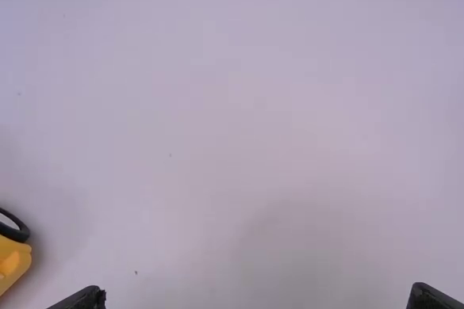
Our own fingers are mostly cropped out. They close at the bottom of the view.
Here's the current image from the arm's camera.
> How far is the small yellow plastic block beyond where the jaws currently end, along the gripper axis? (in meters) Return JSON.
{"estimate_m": 0.035}
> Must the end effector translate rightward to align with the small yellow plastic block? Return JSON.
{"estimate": false}
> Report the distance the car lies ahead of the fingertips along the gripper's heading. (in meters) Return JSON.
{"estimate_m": 0.044}
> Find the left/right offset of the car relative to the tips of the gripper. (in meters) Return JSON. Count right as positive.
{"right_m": -0.107}
